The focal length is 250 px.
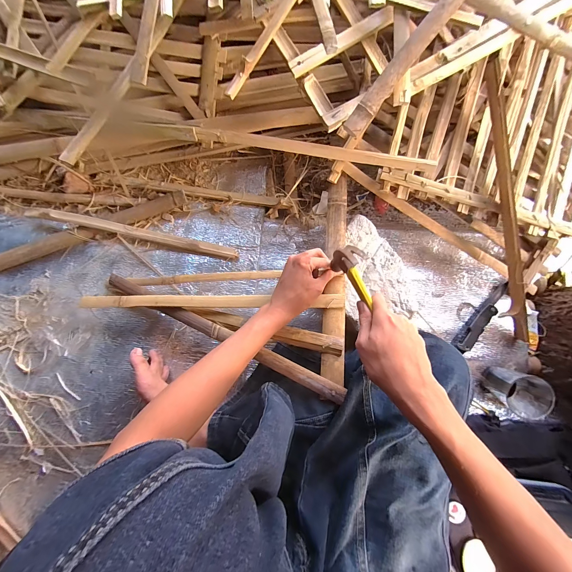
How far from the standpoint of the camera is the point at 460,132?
47.9cm

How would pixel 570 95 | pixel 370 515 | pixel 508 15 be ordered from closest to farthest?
pixel 370 515 → pixel 508 15 → pixel 570 95

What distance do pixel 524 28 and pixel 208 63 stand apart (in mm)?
572

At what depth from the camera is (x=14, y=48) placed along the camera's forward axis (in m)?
0.495

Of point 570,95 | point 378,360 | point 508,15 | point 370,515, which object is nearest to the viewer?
point 378,360

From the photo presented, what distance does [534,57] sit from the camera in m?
0.470

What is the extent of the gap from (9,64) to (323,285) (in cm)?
75.7

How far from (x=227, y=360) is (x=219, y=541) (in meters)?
0.246

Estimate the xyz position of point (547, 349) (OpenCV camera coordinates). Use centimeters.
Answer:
(50.6, 12.2, 48.6)

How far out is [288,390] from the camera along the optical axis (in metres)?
0.445

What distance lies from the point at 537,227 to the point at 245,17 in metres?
0.635

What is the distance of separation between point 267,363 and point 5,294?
60.1 cm

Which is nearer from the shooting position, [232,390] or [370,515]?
[370,515]

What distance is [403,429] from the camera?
1.175 ft

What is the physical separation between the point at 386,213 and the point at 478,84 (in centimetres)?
27.4

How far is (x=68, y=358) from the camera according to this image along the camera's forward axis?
50.3 centimetres

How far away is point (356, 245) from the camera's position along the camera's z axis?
0.480 m

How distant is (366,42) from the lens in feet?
1.455

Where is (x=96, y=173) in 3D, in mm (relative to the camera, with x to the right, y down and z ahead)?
(-462, -275, 615)

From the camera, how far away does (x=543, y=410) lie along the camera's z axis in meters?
0.441

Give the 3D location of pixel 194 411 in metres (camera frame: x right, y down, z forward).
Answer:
(-0.114, 0.156, 0.314)

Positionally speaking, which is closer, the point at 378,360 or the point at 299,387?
the point at 378,360
